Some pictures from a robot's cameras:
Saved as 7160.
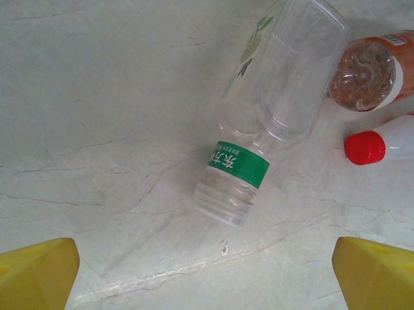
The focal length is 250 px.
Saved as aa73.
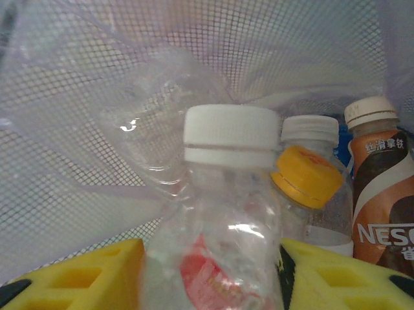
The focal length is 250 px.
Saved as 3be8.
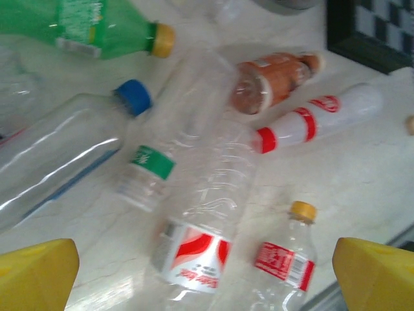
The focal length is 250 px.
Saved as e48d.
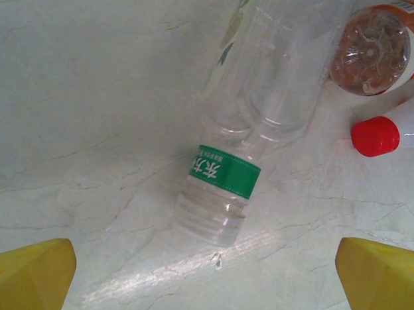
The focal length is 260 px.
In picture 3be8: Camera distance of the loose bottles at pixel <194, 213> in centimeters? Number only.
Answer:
22.2
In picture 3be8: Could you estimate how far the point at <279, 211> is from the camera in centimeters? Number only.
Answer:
33.6
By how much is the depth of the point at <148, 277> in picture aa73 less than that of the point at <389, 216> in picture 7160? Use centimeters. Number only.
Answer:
18.6
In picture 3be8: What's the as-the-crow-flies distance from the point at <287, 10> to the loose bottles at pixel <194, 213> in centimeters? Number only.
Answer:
31.6
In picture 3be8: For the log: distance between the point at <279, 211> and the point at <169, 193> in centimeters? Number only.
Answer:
15.5
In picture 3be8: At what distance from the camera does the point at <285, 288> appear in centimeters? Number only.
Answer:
26.1
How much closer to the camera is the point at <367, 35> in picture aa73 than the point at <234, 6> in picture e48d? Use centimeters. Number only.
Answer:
5.9
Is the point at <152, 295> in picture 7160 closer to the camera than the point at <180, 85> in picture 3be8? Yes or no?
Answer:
Yes.
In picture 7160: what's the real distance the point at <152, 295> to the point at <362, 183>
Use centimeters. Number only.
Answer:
22.3
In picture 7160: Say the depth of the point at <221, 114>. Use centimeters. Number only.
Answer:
20.5
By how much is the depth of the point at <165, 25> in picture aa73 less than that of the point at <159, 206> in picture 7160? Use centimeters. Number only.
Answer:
6.3
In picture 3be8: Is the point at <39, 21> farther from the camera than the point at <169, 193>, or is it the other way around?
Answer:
point at <169, 193>
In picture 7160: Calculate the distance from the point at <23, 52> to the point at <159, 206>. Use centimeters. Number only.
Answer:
13.6
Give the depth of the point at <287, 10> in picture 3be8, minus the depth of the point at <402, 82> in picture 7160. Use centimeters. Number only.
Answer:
17.4
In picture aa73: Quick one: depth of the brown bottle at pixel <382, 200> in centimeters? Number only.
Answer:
16.1
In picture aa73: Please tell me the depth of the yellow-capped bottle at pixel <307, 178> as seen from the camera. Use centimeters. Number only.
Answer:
11.1
